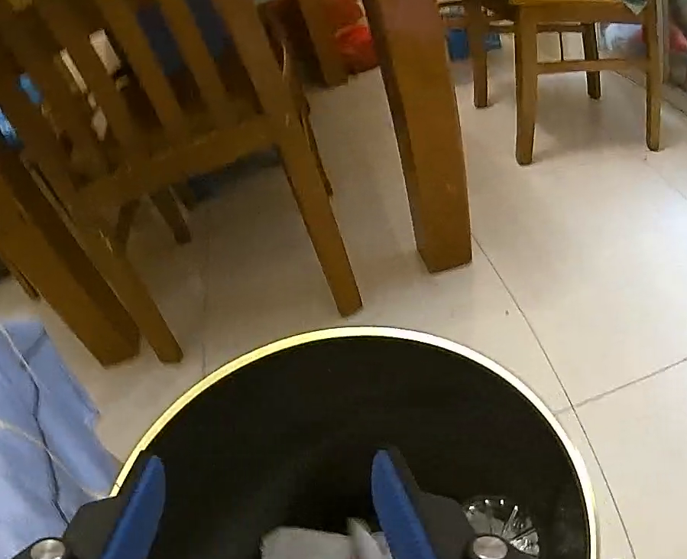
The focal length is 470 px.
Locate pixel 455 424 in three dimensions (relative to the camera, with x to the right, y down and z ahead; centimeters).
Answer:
(6.7, 8.2, 25.9)

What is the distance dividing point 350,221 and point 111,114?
2.082ft

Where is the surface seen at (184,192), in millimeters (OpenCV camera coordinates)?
(-463, -268, 1330)

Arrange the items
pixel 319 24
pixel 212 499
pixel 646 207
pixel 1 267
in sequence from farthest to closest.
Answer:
1. pixel 319 24
2. pixel 1 267
3. pixel 646 207
4. pixel 212 499

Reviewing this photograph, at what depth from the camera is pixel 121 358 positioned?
912mm

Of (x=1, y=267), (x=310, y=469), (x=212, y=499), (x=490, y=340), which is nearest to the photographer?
(x=212, y=499)

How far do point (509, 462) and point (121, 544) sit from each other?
0.680 ft

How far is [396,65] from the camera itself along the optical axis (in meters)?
0.637

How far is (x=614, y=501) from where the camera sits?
1.725 ft

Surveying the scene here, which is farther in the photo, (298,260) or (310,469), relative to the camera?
(298,260)

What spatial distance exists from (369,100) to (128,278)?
118.1cm

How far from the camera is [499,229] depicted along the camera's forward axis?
968 millimetres

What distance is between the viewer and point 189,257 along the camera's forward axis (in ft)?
3.762

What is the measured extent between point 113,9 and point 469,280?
74.0 cm

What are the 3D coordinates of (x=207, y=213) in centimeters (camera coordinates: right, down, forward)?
(-37.8, -19.2, 128.7)

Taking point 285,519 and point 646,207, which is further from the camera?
point 646,207

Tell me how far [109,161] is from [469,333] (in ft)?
2.101

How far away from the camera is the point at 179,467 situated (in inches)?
9.84

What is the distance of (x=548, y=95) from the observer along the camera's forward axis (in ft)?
4.583

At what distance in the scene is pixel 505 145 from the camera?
3.964 ft

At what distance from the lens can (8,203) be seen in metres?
0.637

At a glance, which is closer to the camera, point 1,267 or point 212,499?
point 212,499

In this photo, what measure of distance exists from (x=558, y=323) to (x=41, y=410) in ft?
2.527
